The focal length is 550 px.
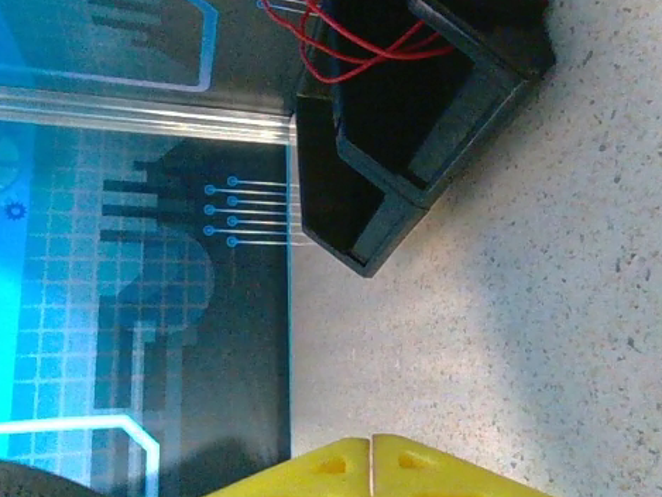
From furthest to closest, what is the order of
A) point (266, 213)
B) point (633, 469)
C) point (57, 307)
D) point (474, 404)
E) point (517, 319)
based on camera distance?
point (266, 213), point (57, 307), point (474, 404), point (517, 319), point (633, 469)

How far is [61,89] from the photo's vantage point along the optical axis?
912 mm

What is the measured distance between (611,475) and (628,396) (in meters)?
0.036

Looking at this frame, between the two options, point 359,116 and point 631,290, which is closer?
point 631,290

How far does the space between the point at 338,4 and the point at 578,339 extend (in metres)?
0.276

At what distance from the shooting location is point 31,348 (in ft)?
2.802

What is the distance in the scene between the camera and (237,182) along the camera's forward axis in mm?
994

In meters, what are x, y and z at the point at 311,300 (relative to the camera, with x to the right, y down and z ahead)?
(-0.026, 0.071, 0.764)

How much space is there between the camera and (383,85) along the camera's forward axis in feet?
1.202

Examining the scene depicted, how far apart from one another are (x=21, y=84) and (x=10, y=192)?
0.567 ft

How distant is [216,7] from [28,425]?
651mm

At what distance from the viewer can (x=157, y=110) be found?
95.6 cm

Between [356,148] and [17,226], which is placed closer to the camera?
[356,148]

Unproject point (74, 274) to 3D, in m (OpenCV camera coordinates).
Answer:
(-0.403, 0.041, 0.892)

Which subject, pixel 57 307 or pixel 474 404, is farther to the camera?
pixel 57 307

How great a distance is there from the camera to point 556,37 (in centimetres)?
26.6

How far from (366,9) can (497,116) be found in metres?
0.173

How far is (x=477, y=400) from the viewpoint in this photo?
0.327 meters

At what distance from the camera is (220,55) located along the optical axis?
0.822m

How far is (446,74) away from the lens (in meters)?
0.373

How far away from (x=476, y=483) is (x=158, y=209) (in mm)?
934

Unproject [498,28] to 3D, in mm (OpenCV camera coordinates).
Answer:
(78, -102, 253)

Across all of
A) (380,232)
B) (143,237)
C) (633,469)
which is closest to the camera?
(633,469)
